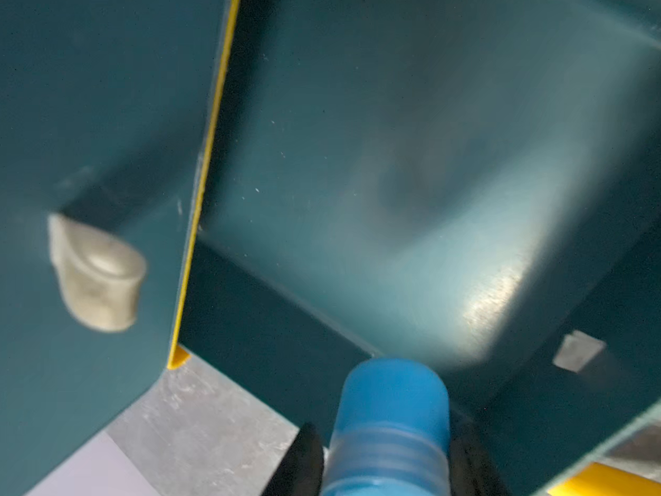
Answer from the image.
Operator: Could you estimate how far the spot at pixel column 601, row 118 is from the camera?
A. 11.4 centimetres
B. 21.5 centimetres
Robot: A
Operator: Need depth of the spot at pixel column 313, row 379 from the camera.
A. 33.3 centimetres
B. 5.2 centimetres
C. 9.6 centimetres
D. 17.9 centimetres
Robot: D
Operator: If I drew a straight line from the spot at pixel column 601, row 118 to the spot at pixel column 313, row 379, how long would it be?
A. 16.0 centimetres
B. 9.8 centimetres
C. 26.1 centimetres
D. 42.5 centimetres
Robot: A
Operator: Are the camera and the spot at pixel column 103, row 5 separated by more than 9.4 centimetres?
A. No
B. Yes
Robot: A
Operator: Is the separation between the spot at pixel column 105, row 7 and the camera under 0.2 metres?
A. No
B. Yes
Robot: B
